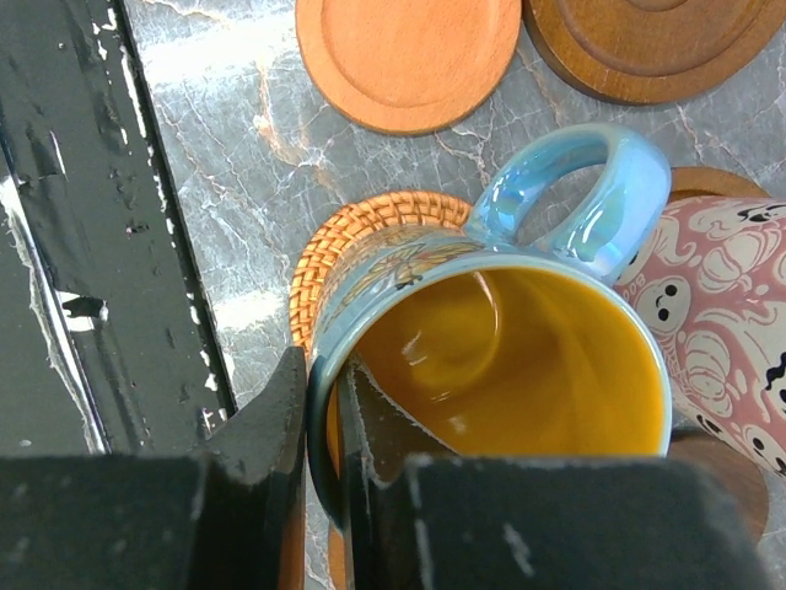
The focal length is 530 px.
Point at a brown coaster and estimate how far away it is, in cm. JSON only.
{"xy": [407, 58], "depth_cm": 21.4}
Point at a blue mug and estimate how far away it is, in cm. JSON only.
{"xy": [504, 347], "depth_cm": 17.3}
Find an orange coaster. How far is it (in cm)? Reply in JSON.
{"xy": [699, 181], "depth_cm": 22.3}
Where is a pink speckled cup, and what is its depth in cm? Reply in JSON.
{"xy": [736, 283], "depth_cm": 15.4}
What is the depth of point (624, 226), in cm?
11.4
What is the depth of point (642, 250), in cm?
20.3
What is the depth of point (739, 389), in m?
0.146
